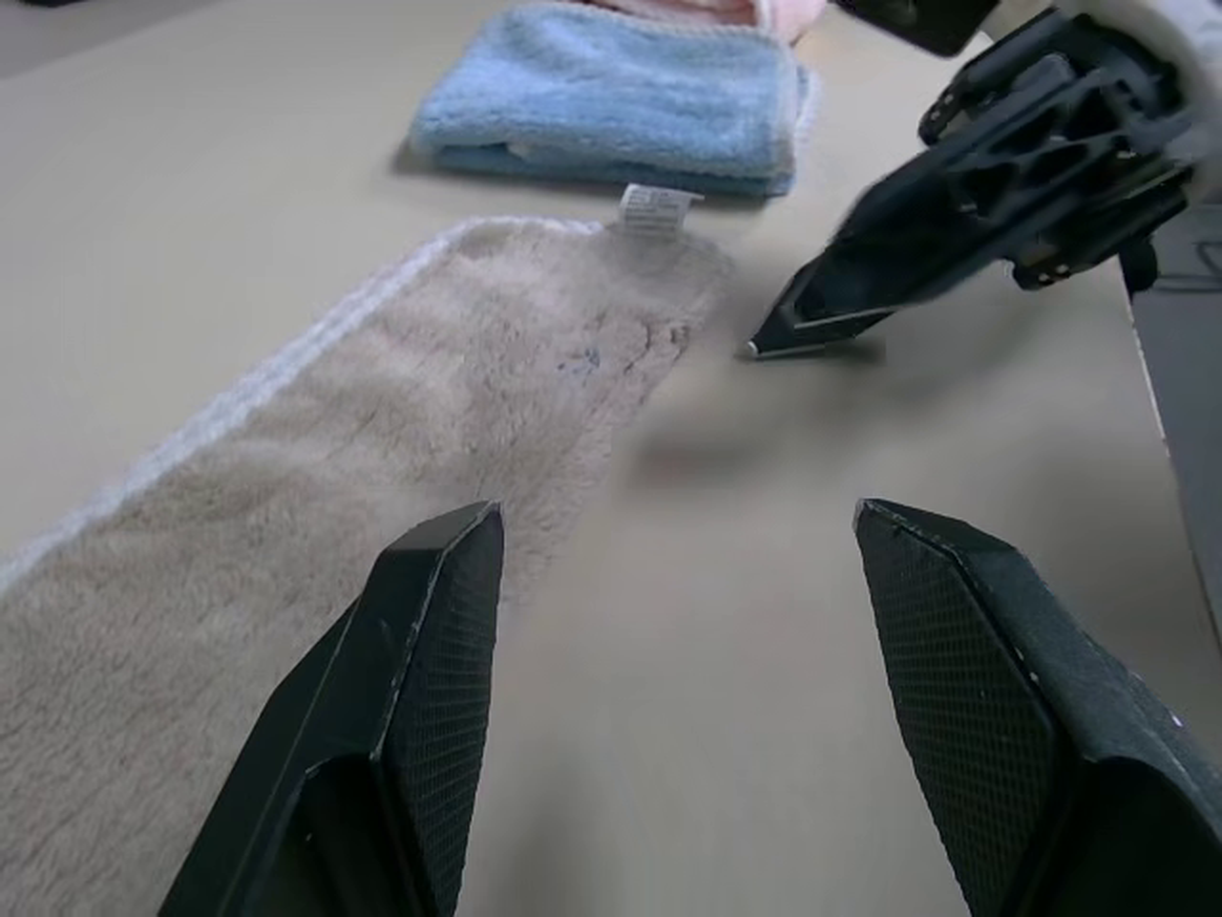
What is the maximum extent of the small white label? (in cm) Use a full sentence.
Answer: The longest visible dimension of the small white label is 2.3 centimeters.
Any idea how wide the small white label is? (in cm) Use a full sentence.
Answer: The real-world width of the small white label is close to 1.6 centimeters.
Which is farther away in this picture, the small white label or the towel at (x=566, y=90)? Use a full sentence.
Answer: Of the pair the small white label and the towel at (x=566, y=90), the one farther out is the towel.
